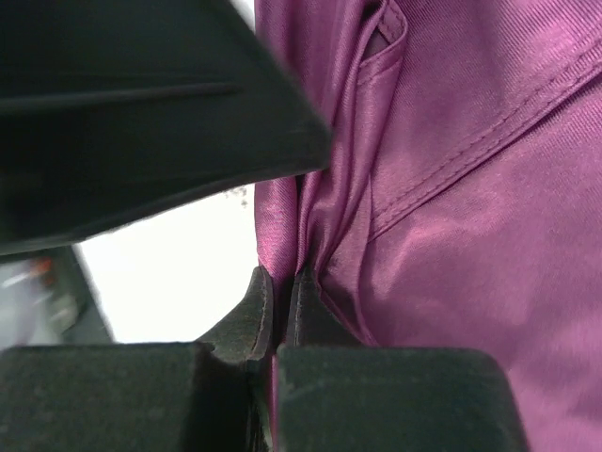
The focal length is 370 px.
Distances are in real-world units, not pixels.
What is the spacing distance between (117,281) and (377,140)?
0.24m

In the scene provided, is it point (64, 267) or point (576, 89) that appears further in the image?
point (64, 267)

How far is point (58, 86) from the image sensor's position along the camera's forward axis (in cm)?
5.6

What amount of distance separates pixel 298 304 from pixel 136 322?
212mm

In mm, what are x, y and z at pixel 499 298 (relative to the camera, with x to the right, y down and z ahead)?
(59, 21, 110)

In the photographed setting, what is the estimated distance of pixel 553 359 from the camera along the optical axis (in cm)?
10.4

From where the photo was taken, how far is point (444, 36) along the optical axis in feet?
0.34

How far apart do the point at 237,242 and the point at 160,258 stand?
7.8cm

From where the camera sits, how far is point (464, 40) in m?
0.10

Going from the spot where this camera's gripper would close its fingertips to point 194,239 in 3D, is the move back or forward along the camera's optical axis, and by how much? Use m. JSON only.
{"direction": "forward", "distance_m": 0.059}

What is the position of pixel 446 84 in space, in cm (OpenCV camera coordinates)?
(4.2, -4.2, 10.8)

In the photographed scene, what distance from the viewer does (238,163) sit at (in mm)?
84

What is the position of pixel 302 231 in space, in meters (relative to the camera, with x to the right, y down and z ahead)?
(0.000, 0.001, 0.126)

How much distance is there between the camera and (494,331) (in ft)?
0.37

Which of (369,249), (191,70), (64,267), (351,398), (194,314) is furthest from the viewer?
(64,267)

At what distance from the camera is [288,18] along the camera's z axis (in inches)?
4.27

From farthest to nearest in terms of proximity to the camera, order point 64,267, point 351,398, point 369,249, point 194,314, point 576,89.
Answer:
point 64,267 > point 194,314 > point 369,249 > point 576,89 > point 351,398

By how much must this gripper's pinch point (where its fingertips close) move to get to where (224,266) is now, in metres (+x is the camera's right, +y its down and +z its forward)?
(-0.036, 0.000, 0.045)

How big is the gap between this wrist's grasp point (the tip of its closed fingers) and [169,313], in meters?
0.12

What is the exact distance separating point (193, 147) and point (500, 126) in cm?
8.2

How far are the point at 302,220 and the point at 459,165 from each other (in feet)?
0.17

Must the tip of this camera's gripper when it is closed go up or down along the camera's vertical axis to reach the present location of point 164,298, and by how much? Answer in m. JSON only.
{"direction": "down", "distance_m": 0.026}

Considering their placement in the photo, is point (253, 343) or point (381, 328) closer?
point (253, 343)

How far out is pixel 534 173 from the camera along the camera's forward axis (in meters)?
0.10

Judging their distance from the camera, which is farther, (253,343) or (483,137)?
(483,137)

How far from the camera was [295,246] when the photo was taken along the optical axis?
0.419 ft

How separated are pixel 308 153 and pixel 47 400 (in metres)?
0.07
